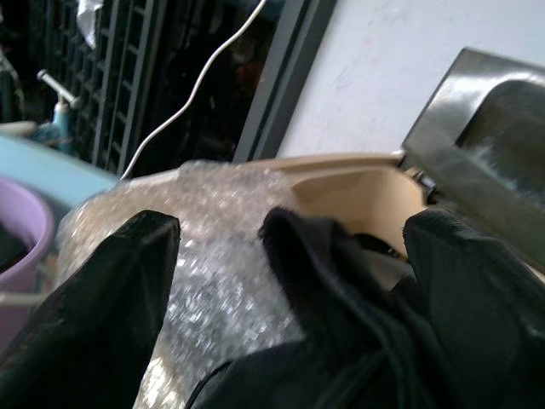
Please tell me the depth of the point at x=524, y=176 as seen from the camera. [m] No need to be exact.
0.37 metres
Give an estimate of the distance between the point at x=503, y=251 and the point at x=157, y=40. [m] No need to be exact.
1.37 metres
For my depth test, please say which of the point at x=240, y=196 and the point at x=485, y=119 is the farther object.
the point at x=485, y=119
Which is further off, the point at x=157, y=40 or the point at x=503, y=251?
the point at x=157, y=40
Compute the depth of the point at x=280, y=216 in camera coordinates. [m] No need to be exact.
0.19 metres
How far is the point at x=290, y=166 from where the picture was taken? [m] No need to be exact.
0.33 metres
